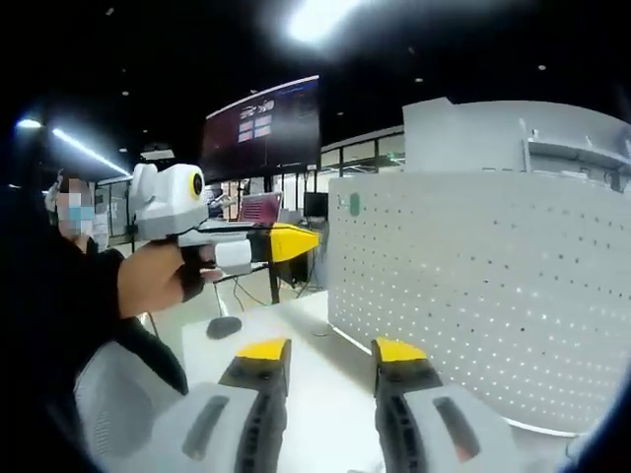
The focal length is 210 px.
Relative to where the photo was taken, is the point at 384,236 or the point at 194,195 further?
the point at 384,236

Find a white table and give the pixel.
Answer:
(296,345)

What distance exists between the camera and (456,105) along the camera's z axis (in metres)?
1.98

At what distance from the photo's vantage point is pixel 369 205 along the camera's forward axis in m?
0.37

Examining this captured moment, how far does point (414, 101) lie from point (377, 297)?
3198 mm

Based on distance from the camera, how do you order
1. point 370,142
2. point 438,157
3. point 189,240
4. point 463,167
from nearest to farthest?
point 189,240, point 463,167, point 438,157, point 370,142

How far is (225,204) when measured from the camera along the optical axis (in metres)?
4.33

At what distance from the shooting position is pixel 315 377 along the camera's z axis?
0.34 metres

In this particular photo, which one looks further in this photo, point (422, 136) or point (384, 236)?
point (422, 136)

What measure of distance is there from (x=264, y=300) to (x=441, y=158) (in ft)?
9.52

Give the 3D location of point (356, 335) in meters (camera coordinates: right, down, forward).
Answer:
(0.067, 0.214, 0.440)

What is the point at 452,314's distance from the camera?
0.840 ft

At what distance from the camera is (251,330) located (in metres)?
0.49

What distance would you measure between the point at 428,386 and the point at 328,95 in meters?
3.29

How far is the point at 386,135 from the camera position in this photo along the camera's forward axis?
356.8 cm

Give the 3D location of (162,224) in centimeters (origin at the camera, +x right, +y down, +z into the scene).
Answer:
(-14.3, -1.5, 13.9)

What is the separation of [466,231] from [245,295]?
2589 mm

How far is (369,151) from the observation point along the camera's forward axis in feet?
13.48
